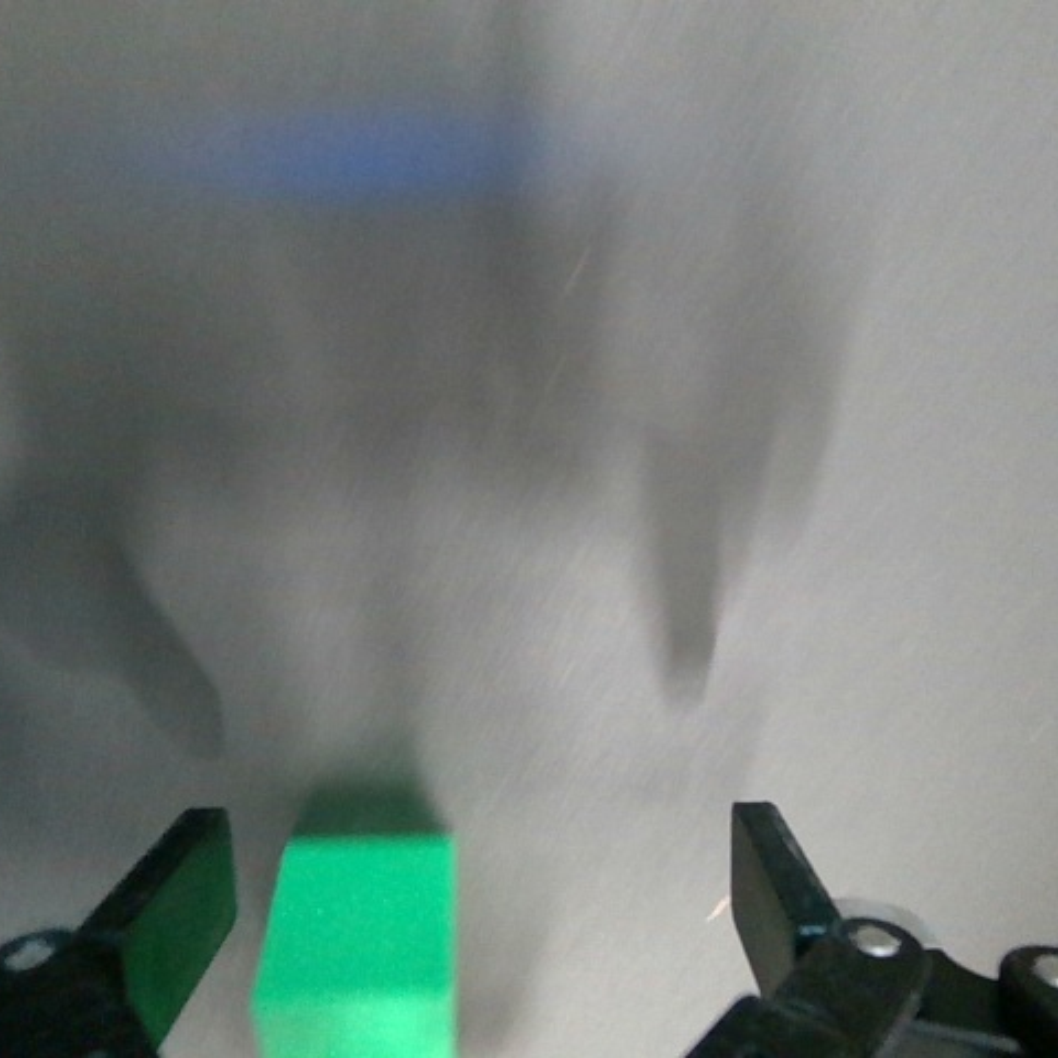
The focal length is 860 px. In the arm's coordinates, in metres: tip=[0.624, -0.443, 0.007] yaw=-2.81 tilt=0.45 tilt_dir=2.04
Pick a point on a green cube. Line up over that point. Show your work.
Green cube: pixel (362, 926)
Spot straight below the gripper: (483, 819)
Offset right in the image ≈ -0.021 m
Offset up in the image ≈ 0.005 m (as if seen from straight overhead; perspective puts the point's pixel below the landing spot)
Image right, in the arm's axes = (cos(yaw), sin(yaw)) = (cos(-2.81), sin(-2.81)) = (-0.946, -0.326)
Image up, in the arm's axes = (-sin(yaw), cos(yaw)) = (0.326, -0.946)
Move = offset right * image right + offset up * image up = -0.021 * (-0.946, -0.326) + 0.005 * (0.326, -0.946) = (0.021, 0.002) m
Target = tip + move = (0.624, -0.443) + (0.021, 0.002) = (0.645, -0.441) m
Distance to move = sqrt(0.021^2 + 0.002^2) = 0.021 m
Lined up to begin with (within 0.02 m)? 0.021 >= 0.02, so no
